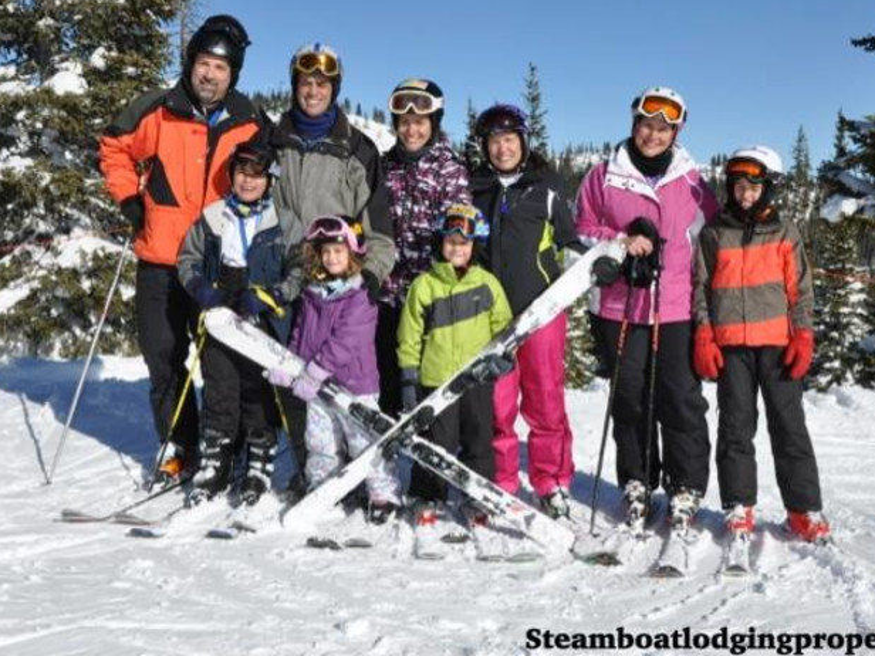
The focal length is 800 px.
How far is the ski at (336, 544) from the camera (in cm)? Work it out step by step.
Edges: (305, 542), (372, 545)
Actual span ~ 32.5 cm
Span in pixels = sqrt((372 - 305)**2 + (545 - 542)**2) = 67 px
Depth = focal length * actual span / span in pixels = 800 * 32.5 / 67 = 388.1 cm
